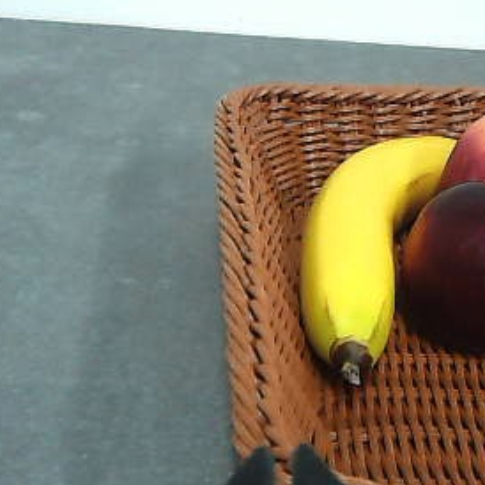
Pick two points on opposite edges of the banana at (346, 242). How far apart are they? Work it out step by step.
Actual size ≈ 3.9 cm
Opposite edges: (305, 228), (396, 259)
Size in the image = √((396 - 305)² + (259 - 228)²) = 96 px
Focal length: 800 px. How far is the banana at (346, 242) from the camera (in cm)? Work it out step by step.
Distance from the camera = focal length · actual size / size in the image = 800 · 3.9 / 96 = 32.5 cm
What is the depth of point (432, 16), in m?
0.708
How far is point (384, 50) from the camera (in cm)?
70.3
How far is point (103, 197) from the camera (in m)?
0.440
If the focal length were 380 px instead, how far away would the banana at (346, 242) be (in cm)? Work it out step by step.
Distance from the camera = focal length · actual size / size in the image = 380 · 3.9 / 96 = 15.4 cm
